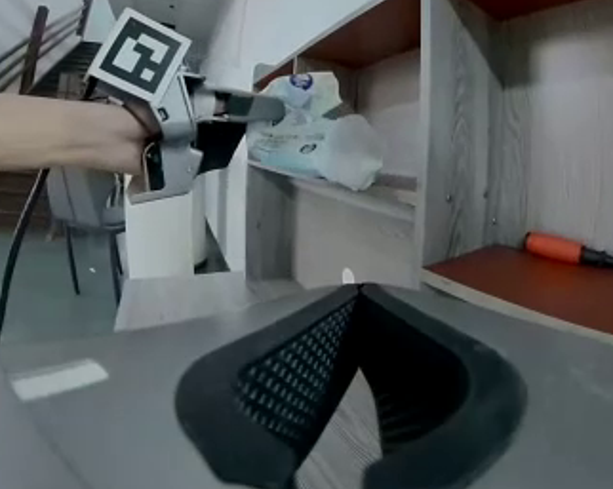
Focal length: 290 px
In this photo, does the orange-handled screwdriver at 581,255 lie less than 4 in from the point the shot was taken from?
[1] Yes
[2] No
[2] No
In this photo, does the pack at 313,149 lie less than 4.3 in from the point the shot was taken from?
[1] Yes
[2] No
[2] No
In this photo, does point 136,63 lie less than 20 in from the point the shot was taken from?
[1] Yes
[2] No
[1] Yes
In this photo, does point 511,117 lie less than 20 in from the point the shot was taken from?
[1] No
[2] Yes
[2] Yes
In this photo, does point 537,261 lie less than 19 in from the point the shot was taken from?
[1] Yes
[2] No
[1] Yes
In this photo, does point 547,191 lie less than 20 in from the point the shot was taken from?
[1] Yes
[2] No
[1] Yes
